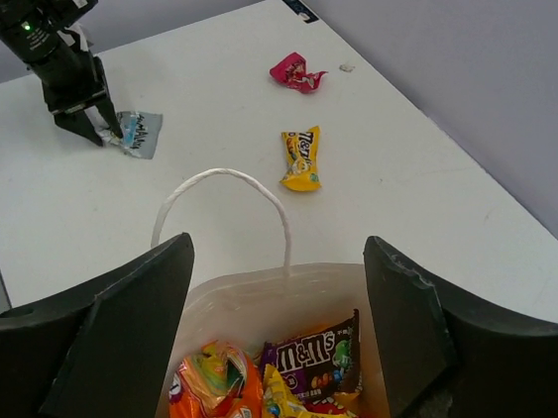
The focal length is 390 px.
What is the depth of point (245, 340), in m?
0.32
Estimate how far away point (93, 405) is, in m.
0.08
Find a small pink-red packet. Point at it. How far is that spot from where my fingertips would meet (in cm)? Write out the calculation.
Where the fingertips would meet: at (278, 245), depth: about 14.9 cm
Small pink-red packet: at (288, 72), depth: about 72.1 cm
Forward = object depth - fingertip depth = 72.1 - 14.9 = 57.2 cm
Right of the fingertips: about -0.5 cm
Down from the fingertips: about -25.6 cm
Distance = sqrt(forward^2 + right^2 + down^2) = sqrt(57.2^2 + (-0.5)^2 + (-25.6)^2) = 62.7 cm
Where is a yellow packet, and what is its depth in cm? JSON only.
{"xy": [301, 144], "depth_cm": 62.2}
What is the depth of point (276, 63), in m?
0.75
